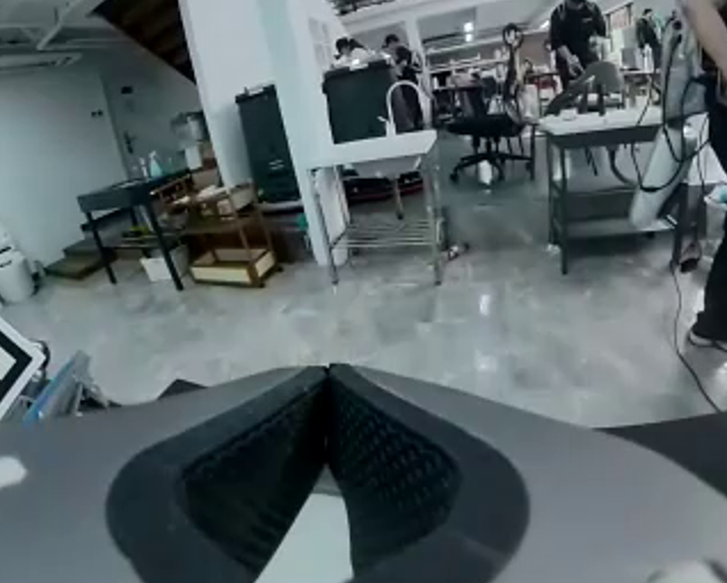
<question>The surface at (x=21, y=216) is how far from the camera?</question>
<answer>It's 295.2 centimeters away.</answer>
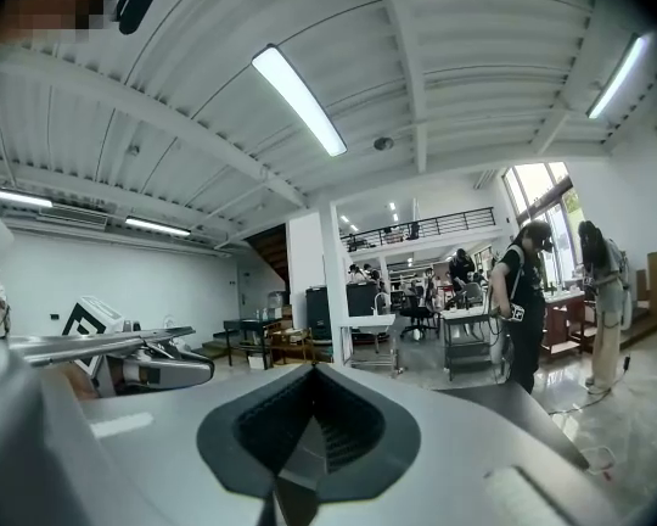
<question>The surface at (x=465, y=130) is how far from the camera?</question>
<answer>It's 169.0 centimeters away.</answer>
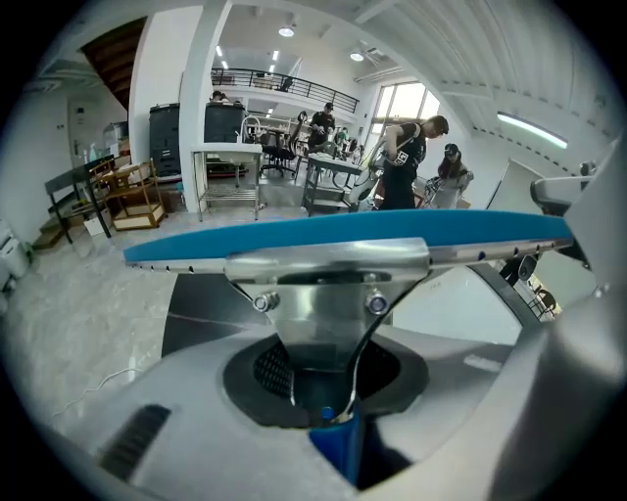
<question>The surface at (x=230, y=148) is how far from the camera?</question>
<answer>It's 115.6 centimeters away.</answer>
